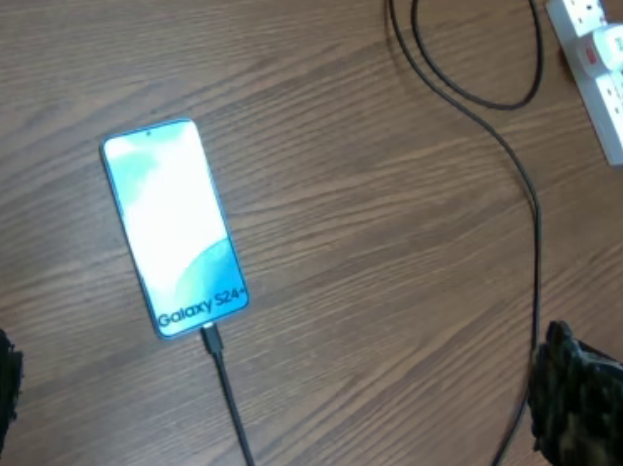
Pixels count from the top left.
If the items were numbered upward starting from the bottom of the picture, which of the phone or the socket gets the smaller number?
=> the phone
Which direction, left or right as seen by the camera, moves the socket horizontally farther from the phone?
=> right
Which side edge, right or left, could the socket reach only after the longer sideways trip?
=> left
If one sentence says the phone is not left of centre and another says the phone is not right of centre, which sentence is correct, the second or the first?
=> the second
